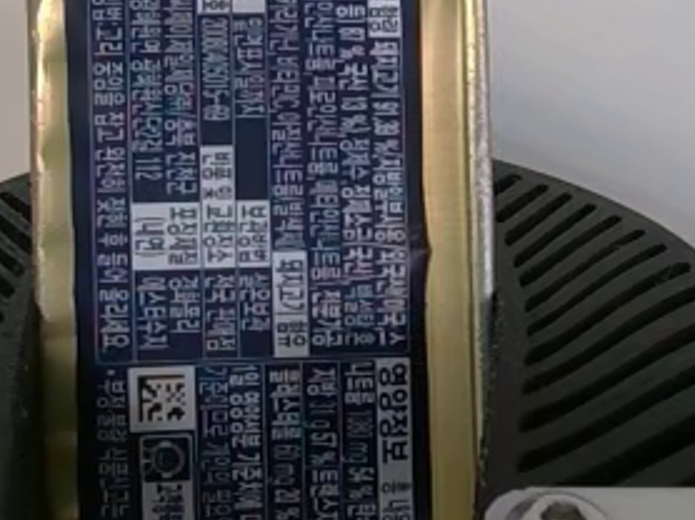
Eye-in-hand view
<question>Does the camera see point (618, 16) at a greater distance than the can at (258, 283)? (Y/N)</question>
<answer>Y.</answer>
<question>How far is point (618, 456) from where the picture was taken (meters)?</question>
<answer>Roughly 0.078 meters from the viewpoint.</answer>
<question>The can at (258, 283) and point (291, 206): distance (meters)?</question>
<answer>~0.008 meters</answer>
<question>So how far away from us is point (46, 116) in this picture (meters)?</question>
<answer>Approximately 0.092 meters.</answer>
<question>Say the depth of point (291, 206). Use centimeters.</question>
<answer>The camera is 9.3 centimeters from point (291, 206).</answer>
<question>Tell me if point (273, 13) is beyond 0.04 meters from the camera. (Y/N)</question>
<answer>Y.</answer>
